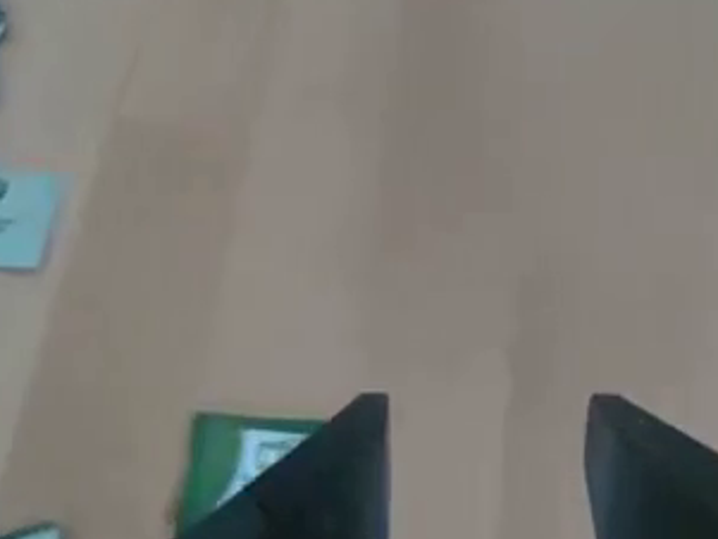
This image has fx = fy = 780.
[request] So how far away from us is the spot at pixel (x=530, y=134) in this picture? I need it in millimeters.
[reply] 276 millimeters.
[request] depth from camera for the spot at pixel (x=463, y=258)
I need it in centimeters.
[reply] 25.3 centimeters.
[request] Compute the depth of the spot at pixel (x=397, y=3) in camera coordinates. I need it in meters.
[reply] 0.300 meters.
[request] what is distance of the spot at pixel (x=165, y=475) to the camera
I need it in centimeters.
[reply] 21.8 centimeters.
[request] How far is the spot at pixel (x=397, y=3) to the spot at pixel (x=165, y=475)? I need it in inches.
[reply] 7.5 inches.
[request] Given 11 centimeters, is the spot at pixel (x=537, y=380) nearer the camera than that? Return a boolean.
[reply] False
